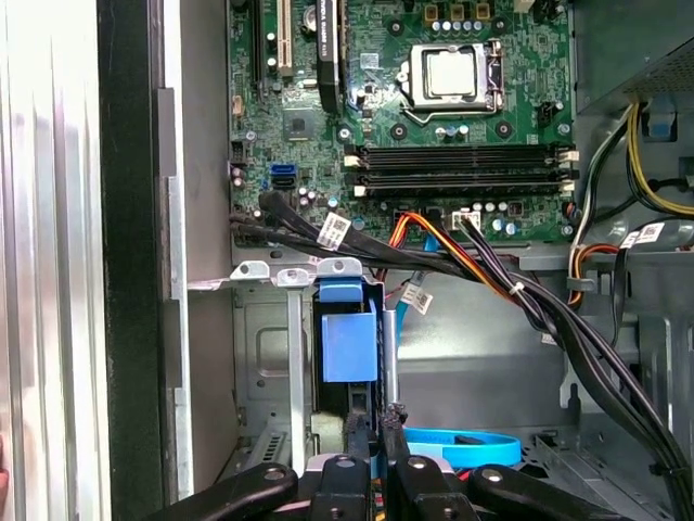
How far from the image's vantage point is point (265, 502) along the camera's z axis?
0.325ft

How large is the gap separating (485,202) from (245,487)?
0.828 ft

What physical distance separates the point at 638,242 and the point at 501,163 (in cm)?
10.0

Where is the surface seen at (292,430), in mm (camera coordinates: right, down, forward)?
(-22, 65, 169)

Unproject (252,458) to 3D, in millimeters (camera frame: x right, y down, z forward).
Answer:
(-61, 123, 272)

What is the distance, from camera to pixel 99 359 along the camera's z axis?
0.323 meters

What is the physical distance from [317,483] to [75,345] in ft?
0.954

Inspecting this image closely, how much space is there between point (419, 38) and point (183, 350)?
268 millimetres

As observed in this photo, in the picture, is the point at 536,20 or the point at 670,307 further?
the point at 536,20

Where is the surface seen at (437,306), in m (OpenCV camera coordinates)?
(0.068, 0.031, 0.324)

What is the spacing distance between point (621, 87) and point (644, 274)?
0.122m

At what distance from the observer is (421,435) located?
7.97 inches

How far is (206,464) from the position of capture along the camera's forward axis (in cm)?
22.5

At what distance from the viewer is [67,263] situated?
32.2 centimetres

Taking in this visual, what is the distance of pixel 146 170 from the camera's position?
0.147 metres

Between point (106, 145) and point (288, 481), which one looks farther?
point (106, 145)

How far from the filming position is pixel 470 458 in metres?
0.179

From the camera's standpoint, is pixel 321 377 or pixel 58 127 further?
pixel 58 127

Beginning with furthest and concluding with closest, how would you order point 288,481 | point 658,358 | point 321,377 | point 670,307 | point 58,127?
point 58,127 → point 658,358 → point 670,307 → point 321,377 → point 288,481

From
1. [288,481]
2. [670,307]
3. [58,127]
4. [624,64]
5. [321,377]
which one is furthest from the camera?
[58,127]

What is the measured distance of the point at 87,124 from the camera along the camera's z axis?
32.3cm

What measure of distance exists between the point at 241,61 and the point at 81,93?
12.8 cm

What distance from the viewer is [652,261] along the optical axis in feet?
0.738
